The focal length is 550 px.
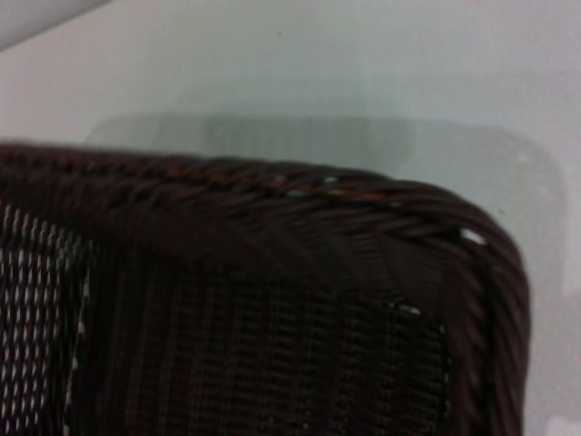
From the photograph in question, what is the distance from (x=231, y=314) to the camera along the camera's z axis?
1.002ft

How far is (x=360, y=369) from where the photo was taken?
26.8 centimetres

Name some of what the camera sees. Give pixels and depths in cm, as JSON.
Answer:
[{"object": "basket", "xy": [273, 310], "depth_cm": 29.4}]

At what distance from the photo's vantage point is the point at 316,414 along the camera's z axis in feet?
0.898

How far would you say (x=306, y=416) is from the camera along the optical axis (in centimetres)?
27.6

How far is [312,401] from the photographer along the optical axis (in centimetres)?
27.5
